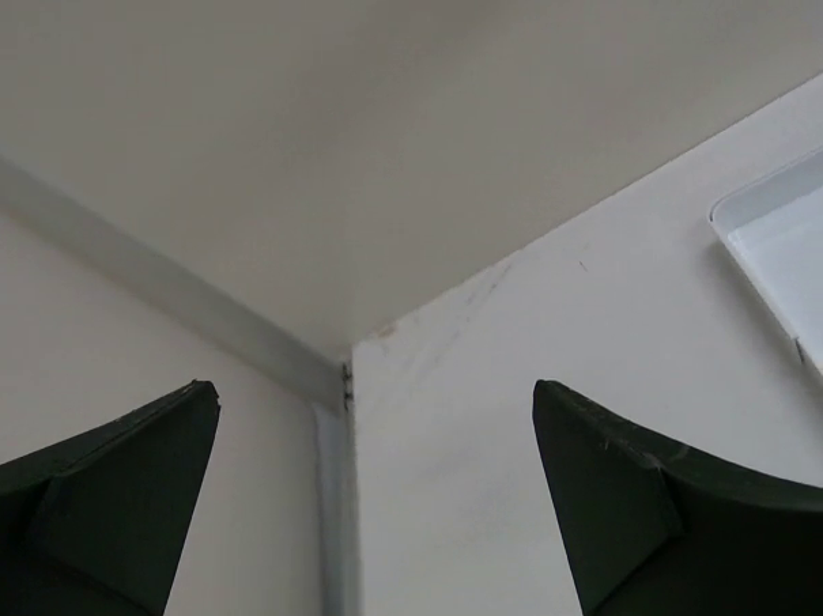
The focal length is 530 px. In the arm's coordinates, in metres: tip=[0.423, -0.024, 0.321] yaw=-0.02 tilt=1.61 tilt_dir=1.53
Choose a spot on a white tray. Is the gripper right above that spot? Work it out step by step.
White tray: pixel (766, 223)
Where the gripper would land: (672, 614)
Error right in the image ≈ 0.162 m
Error up in the image ≈ 0.249 m
Image right, in the arm's axes = (cos(yaw), sin(yaw)) = (cos(-0.02), sin(-0.02)) = (1.000, -0.020)
Image up, in the arm's axes = (-sin(yaw), cos(yaw)) = (0.020, 1.000)
Move = error right × image right + error up × image up = 0.162 × (1.000, -0.020) + 0.249 × (0.020, 1.000) = (0.167, 0.246) m
New position = tip + move = (0.423, -0.024) + (0.167, 0.246) = (0.590, 0.222) m
Length of the move = √(0.167² + 0.246²) = 0.297 m
Lined up (within 0.02 m)? 0.297 ≥ 0.02, so no
